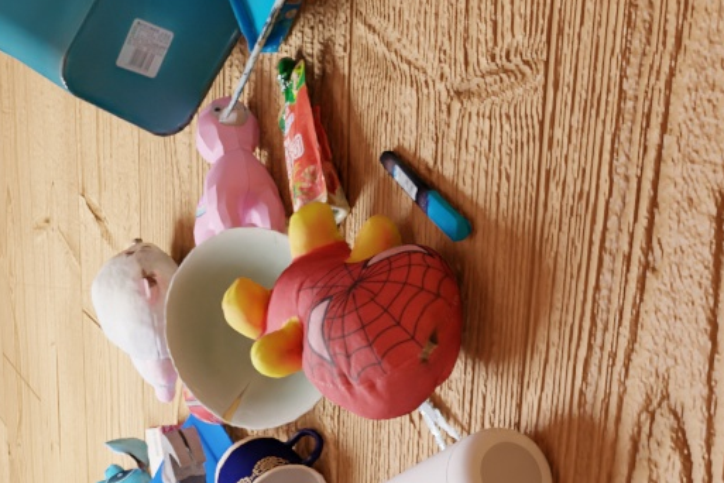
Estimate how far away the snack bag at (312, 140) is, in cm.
106.3
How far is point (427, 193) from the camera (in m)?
0.913
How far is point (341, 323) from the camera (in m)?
0.887
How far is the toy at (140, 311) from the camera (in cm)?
139.2
